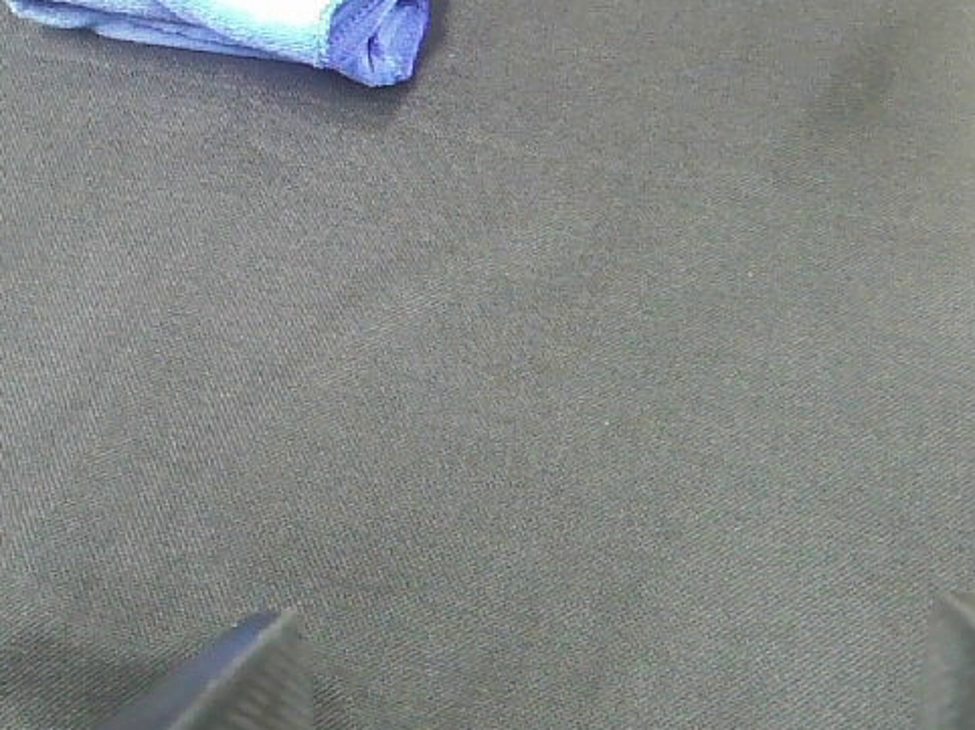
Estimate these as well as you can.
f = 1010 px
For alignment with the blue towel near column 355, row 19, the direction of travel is left.
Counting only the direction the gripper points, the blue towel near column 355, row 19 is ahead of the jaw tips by 13.0 in.
